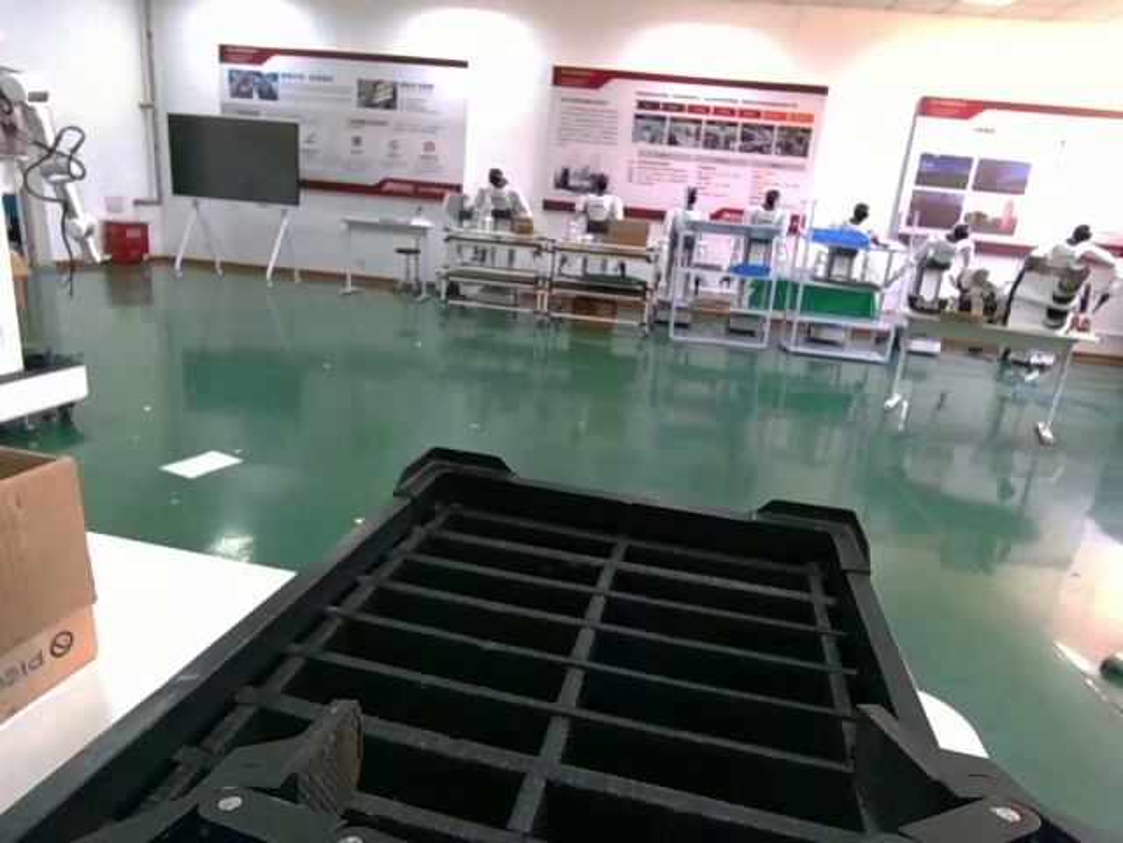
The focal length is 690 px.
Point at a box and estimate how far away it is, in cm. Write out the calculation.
Pixel: (48, 640)
Edge pixels: (48, 455), (48, 689)
Span in pixels = 689 - 455 = 234 px
True span ≈ 16.9 cm
Depth = focal length · true span / span in pixels = 690 · 16.9 / 234 = 49.8 cm
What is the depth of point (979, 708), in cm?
173.5
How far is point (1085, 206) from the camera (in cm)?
521.9
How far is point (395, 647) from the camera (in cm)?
38.8
